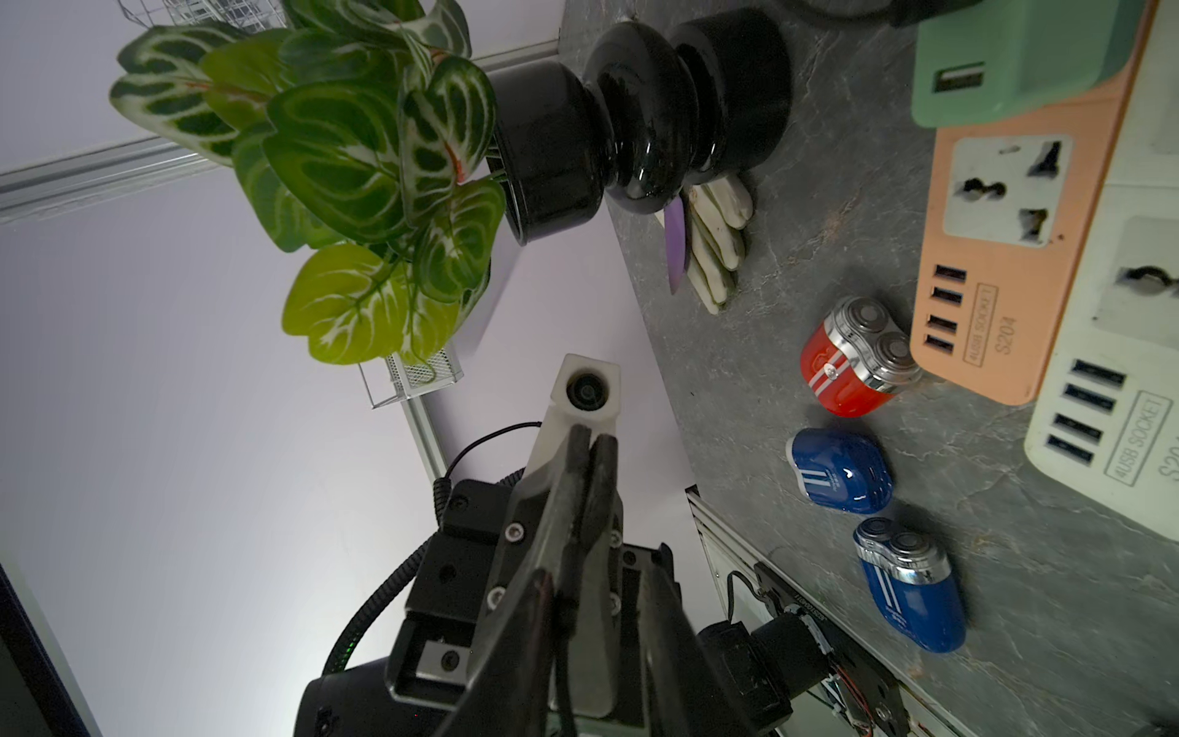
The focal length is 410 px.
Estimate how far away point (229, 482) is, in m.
0.60
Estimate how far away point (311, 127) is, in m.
0.13
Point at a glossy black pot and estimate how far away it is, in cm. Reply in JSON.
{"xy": [673, 111], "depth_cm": 23.2}
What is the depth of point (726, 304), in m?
0.40
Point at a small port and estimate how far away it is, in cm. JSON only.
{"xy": [1058, 443], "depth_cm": 15.7}
